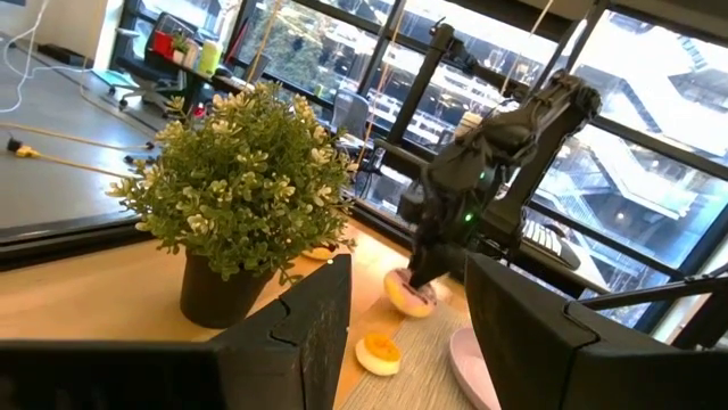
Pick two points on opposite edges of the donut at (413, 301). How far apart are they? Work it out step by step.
Physical size ≈ 8.6 cm
Edge pixels: (384, 277), (432, 309)
Size in pixels = √((432 - 384)² + (309 - 277)²) = 58 px
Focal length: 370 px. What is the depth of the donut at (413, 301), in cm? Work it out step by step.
Depth = focal length × physical size / size in pixels = 370 × 8.6 / 58 = 54.9 cm
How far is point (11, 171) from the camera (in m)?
2.02
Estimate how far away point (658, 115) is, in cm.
288.5
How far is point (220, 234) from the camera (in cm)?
26.9
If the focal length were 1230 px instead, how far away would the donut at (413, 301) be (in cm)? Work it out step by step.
Depth = focal length × physical size / size in pixels = 1230 × 8.6 / 58 = 182.4 cm
